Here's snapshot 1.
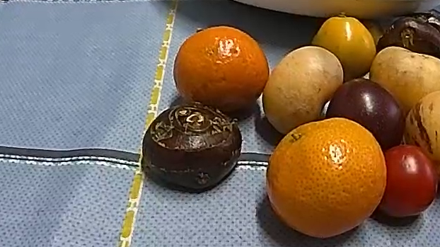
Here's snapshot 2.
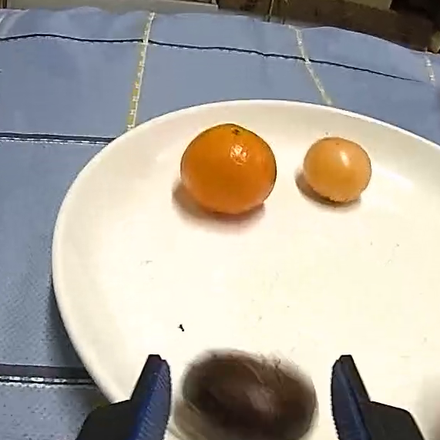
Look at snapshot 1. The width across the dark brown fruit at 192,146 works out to 1.6 inches.
